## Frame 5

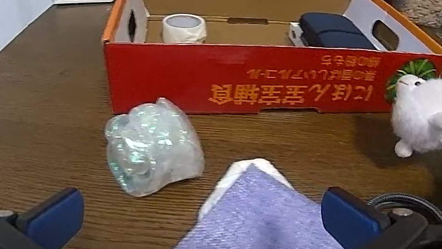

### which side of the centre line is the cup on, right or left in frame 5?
left

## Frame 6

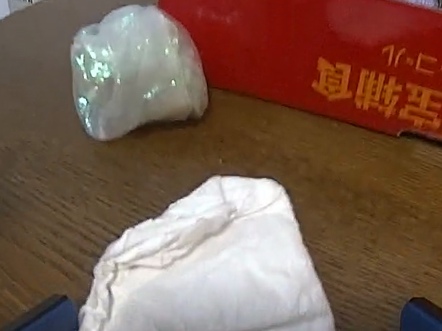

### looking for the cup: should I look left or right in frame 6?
left

